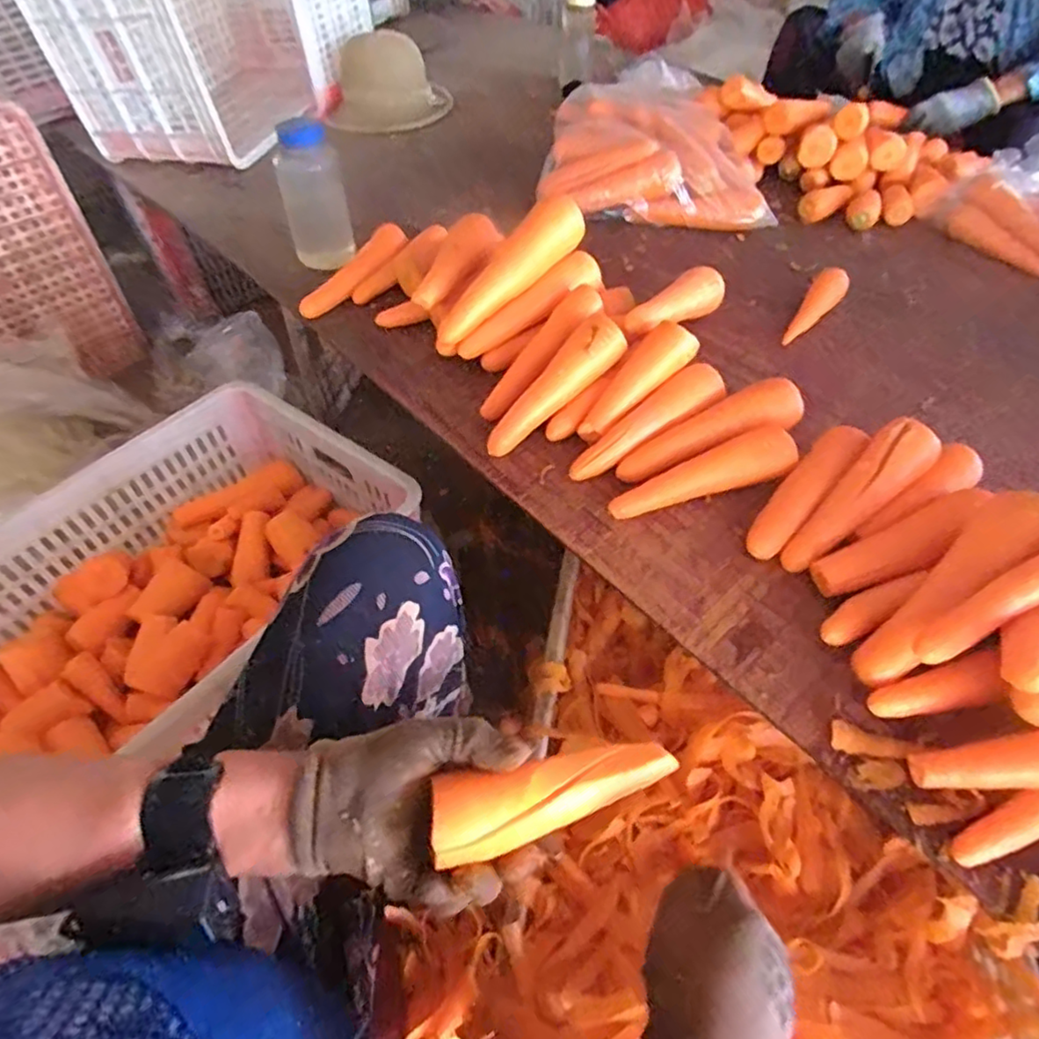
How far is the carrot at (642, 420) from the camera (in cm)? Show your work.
Edges: (568, 472), (719, 374)
Physical size ≈ 18.4 cm
Size in the image = √((719 − 568)² + (472 − 374)²) = 180 px
Focal length ≈ 630 px
Distance from the camera = focal length × physical size ÷ size in the image = 630 × 18.4 ÷ 180 = 64.4 cm
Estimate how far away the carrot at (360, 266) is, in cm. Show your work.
Edges: (305, 318), (400, 228)
Physical size ≈ 17.1 cm
Size in the image = √((400 − 305)² + (318 − 228)²) = 131 px
Distance from the camera = focal length × physical size ÷ size in the image = 630 × 17.1 ÷ 131 = 82.2 cm
